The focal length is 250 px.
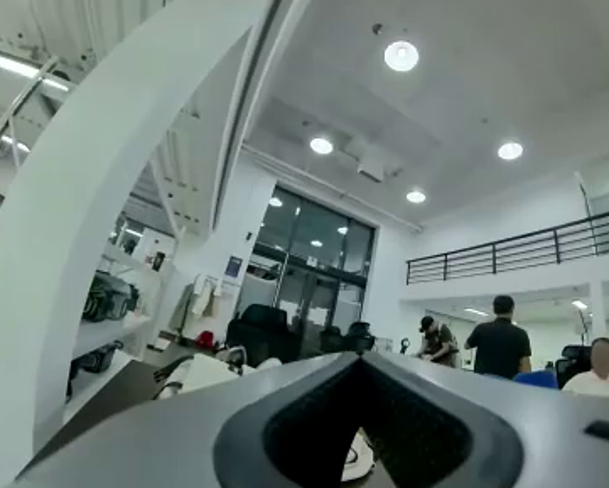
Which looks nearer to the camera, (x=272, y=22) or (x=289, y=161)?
(x=272, y=22)

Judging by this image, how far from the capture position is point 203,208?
4151 millimetres

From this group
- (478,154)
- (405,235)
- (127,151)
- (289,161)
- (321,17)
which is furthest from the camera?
(405,235)

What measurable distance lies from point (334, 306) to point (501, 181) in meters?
5.743

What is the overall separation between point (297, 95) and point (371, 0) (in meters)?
2.747

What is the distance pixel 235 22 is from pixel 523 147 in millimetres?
6486

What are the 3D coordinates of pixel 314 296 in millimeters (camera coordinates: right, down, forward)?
(246, 1385, 6685)

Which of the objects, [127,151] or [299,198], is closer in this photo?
[127,151]

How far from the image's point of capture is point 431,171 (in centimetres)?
617.8

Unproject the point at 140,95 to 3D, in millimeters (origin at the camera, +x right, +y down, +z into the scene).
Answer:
(-491, -414, 629)

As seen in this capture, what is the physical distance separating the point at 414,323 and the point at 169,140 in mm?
7433

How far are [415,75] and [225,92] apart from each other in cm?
428.0

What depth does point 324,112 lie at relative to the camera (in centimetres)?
570.1

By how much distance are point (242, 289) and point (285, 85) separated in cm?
485.9

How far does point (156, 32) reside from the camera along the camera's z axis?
668mm

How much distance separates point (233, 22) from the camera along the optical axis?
855 mm

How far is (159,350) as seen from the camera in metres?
4.504

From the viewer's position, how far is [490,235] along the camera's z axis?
17.131 ft

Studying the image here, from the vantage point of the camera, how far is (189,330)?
17.317 ft

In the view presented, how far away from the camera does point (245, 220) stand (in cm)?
624.4

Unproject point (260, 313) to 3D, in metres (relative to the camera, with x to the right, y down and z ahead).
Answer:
(-0.331, 0.511, 1.883)

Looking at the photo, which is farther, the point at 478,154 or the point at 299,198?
the point at 299,198

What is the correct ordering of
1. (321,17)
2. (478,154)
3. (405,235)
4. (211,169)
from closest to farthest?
(211,169) < (321,17) < (478,154) < (405,235)
